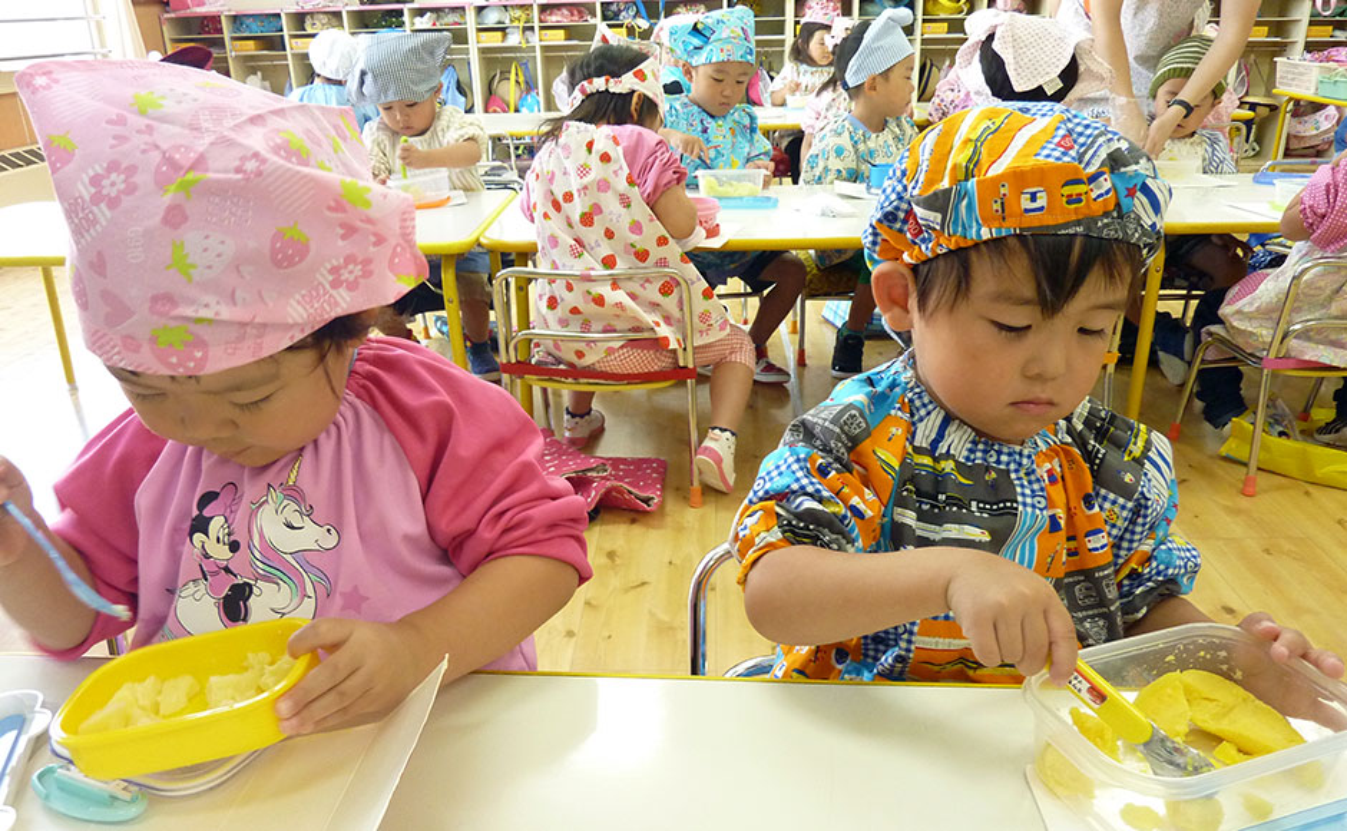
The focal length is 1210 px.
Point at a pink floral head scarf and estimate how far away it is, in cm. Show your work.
Pixel: (211, 212)
Opposite edges: (19, 92), (400, 295)
Span in the image = sqrt((400 - 19)^2 + (295 - 92)^2) = 432 px
Actual span ≈ 24.5 cm
Distance from the camera = focal length * actual span / span in the image = 1210 * 24.5 / 432 = 68.6 cm
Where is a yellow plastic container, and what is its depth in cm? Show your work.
Pixel: (189, 727)
Opposite edges: (63, 747), (313, 655)
Span in the image = sqrt((313 - 63)^2 + (747 - 655)^2) = 266 px
Actual span ≈ 14.8 cm
Distance from the camera = focal length * actual span / span in the image = 1210 * 14.8 / 266 = 67.3 cm
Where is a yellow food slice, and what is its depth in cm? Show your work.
Pixel: (1235, 714)
Opposite edges: (1181, 674), (1298, 744)
Span in the image = sqrt((1298 - 1181)^2 + (744 - 674)^2) = 136 px
Actual span ≈ 8.4 cm
Distance from the camera = focal length * actual span / span in the image = 1210 * 8.4 / 136 = 74.7 cm
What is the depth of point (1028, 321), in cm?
85.0
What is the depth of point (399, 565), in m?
0.89
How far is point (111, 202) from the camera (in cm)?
66.4
